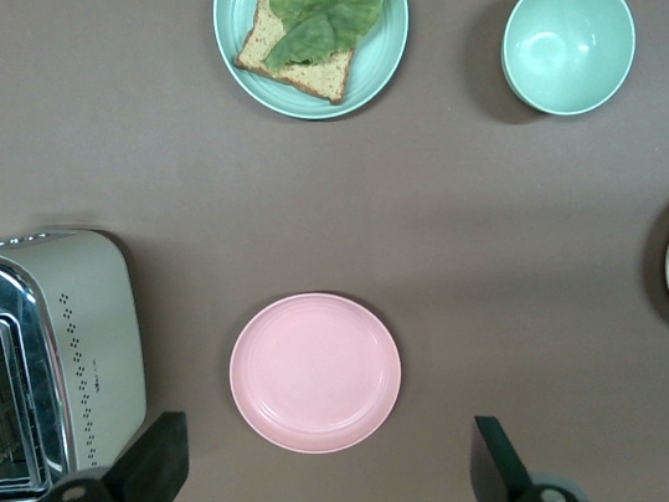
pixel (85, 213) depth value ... 55.0cm
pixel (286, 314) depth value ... 56.4cm
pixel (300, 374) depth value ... 57.8cm
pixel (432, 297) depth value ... 56.4cm
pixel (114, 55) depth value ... 52.2cm
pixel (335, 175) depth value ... 54.2cm
